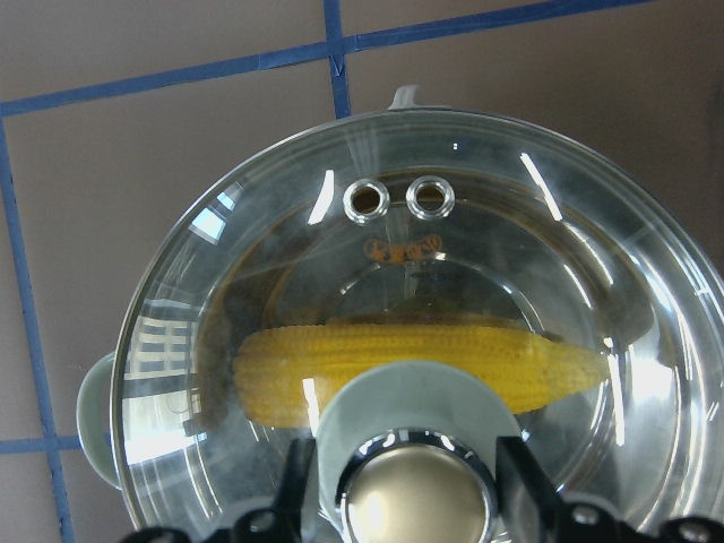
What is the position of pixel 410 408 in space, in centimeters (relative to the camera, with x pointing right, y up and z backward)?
(1.2, -4.2, -15.6)

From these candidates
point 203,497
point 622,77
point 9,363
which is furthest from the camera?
point 9,363

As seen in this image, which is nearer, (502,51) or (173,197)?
(502,51)

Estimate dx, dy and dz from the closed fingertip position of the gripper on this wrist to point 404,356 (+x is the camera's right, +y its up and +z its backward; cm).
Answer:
(0.5, 2.1, -6.8)

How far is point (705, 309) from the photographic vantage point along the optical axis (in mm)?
190

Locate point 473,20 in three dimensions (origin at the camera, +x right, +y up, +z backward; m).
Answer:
(0.063, 0.149, -0.314)

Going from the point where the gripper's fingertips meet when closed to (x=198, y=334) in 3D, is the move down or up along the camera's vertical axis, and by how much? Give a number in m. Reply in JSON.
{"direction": "up", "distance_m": 0.032}

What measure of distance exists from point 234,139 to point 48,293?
0.17m

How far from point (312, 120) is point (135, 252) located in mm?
150

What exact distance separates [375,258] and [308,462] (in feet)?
0.37

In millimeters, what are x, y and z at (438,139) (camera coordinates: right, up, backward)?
(27, 49, -200)

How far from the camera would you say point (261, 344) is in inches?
9.05

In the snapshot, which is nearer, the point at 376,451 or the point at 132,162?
the point at 376,451

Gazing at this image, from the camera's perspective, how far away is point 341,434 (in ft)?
0.52

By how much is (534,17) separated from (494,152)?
0.16 m

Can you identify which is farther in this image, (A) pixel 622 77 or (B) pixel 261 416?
(A) pixel 622 77

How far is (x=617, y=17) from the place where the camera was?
30.4 cm

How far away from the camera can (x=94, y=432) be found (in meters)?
0.23

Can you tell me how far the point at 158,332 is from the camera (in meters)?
0.21

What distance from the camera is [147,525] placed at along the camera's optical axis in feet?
0.69

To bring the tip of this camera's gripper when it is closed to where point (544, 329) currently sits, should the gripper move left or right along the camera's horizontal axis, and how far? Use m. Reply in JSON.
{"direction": "right", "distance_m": 0.066}

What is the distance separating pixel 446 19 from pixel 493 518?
28.5 centimetres

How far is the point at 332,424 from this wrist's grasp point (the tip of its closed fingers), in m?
0.03

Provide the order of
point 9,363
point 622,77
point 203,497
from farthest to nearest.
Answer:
point 9,363 > point 622,77 > point 203,497

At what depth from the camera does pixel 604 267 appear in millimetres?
208

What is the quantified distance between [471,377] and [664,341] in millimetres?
87

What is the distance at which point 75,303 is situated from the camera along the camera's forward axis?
36.4cm
